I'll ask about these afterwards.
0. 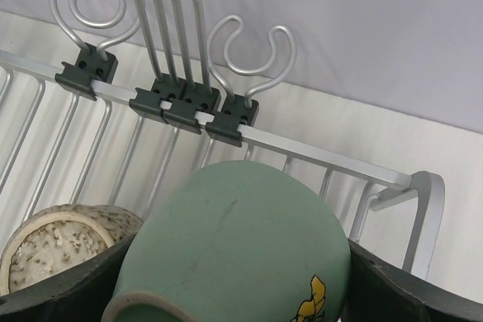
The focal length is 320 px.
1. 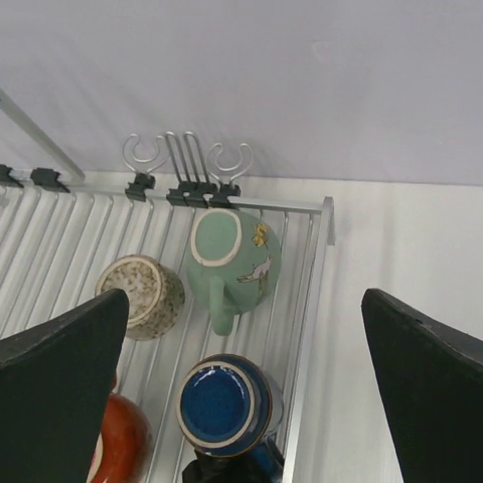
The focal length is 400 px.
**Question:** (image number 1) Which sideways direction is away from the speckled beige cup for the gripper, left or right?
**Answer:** right

